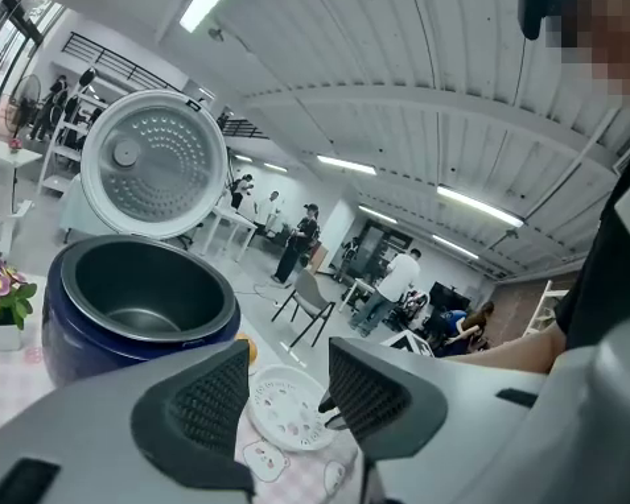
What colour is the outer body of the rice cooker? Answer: Dark blue
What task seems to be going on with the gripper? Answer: The gripper is being held over a table near an open rice cooker and a plate, seemingly for a kitchen-style handling task.
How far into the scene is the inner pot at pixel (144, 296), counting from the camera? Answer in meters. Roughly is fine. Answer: 0.3 m.
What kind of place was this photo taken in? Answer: A large indoor workspace with several people
